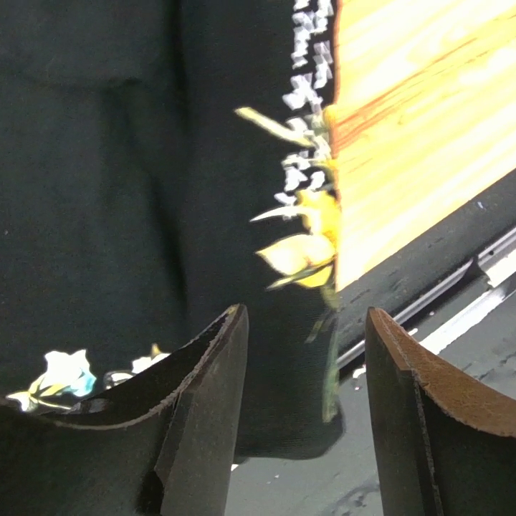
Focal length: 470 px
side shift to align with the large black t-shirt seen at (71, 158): Left by 90 mm
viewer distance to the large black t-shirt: 176 mm
